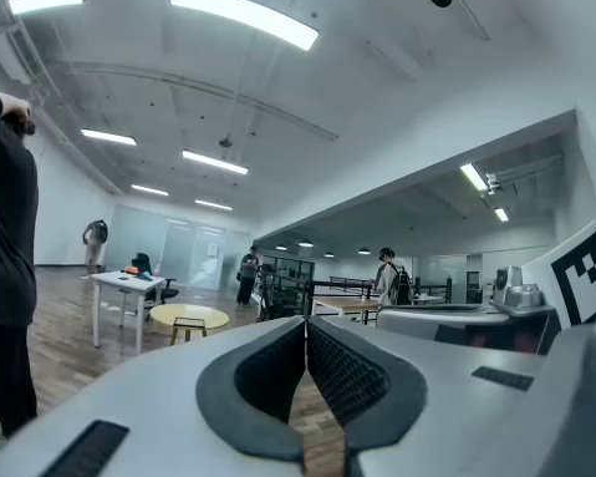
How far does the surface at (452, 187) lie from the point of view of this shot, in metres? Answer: 3.79
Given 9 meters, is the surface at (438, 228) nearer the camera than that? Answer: Yep.
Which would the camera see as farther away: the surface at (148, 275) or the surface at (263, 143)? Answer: surface at (263, 143)
